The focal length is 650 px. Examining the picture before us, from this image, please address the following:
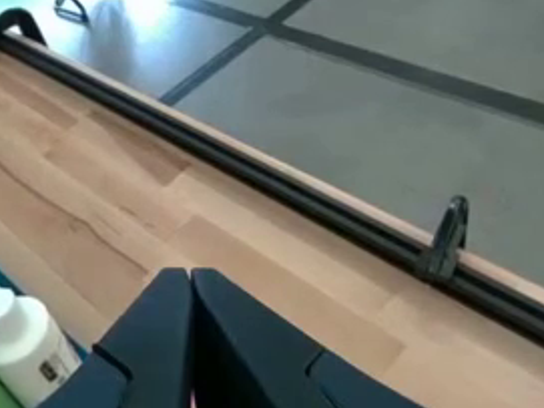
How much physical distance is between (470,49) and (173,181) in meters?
1.66

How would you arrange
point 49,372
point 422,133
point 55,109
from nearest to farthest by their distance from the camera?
point 49,372 → point 55,109 → point 422,133

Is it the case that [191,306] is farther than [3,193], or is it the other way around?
[3,193]

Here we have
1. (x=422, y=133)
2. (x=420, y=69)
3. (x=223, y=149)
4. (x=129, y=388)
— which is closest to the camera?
(x=129, y=388)

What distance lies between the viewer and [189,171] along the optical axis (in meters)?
0.65

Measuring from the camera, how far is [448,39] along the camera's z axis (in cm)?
214.2

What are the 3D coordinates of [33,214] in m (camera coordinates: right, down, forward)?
(-0.246, 0.011, 0.646)

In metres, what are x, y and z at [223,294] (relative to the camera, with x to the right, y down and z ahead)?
(-0.007, 0.013, 0.095)

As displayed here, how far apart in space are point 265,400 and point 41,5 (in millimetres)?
3019

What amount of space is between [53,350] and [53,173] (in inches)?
13.54

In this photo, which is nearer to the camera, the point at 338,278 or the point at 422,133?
the point at 338,278

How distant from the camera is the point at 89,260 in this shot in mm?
592

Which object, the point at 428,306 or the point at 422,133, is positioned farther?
the point at 422,133

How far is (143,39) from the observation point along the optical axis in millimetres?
2441

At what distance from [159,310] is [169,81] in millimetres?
2207

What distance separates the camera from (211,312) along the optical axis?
3.48 inches

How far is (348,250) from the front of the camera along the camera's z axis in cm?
56.1

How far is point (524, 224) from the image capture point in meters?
1.63

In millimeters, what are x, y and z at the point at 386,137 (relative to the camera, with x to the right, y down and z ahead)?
(300, -182, 1878)

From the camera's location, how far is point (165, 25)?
2490mm

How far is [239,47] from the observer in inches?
90.32

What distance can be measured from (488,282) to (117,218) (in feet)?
1.07

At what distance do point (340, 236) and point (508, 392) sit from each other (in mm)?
172
